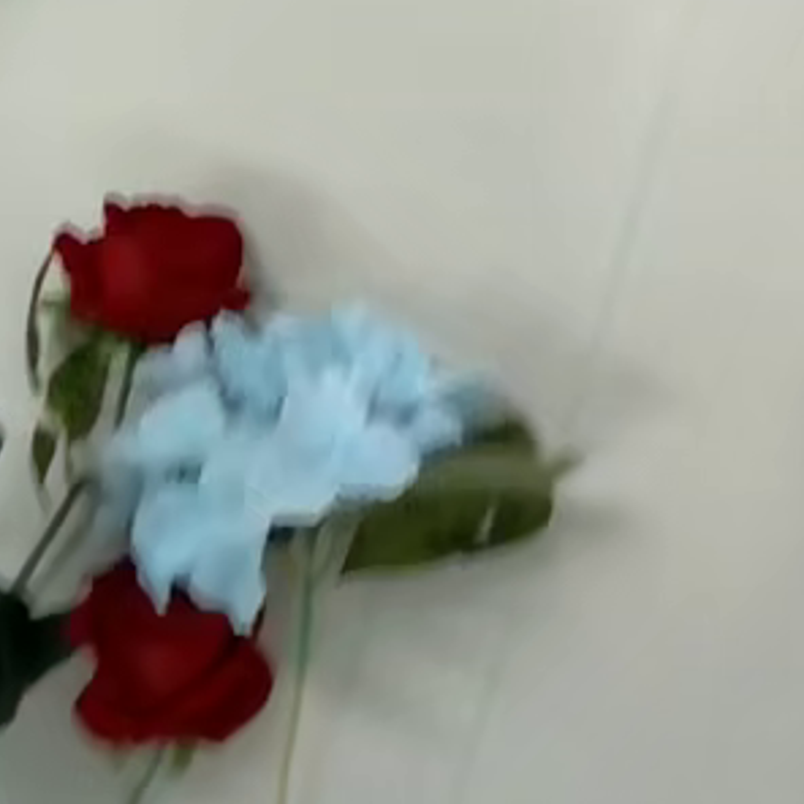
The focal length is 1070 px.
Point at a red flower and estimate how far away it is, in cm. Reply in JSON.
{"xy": [183, 674], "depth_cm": 44.2}
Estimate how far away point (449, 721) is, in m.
0.456
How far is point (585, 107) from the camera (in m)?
0.487
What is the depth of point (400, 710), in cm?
46.3
